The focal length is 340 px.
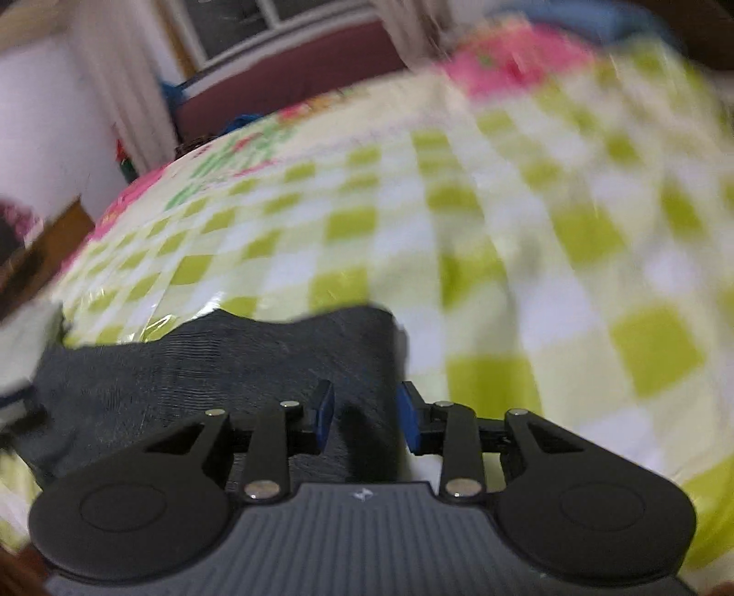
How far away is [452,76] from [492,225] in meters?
0.603

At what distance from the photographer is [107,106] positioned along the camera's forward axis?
1.653 m

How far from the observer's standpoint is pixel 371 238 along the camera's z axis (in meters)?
0.328

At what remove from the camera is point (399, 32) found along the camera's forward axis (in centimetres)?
146.4

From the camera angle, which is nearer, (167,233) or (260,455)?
(260,455)

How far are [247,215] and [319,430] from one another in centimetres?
44.5

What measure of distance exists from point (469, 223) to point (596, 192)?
131 mm

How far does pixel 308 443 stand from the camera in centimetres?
9.4

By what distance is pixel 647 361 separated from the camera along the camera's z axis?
0.151 meters

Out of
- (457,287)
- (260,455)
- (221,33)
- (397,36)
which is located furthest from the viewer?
(221,33)

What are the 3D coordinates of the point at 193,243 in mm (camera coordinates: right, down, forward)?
(-257, -101, 473)

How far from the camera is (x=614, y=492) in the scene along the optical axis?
0.143 ft

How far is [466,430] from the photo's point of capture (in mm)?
83

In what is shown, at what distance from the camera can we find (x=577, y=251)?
0.225 meters

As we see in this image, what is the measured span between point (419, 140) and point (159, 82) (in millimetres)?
2346

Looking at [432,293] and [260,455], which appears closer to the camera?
[260,455]

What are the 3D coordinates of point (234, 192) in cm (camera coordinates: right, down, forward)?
(-23.2, -21.2, 56.7)

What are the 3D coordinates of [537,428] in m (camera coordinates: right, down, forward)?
(0.048, 0.032, 0.081)

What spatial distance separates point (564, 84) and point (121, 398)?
2.324 ft

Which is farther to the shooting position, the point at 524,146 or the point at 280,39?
the point at 280,39

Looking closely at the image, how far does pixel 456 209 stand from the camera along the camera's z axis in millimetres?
325

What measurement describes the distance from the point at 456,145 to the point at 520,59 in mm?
315

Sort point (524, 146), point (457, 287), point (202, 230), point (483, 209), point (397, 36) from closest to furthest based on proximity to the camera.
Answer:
point (457, 287)
point (483, 209)
point (524, 146)
point (202, 230)
point (397, 36)
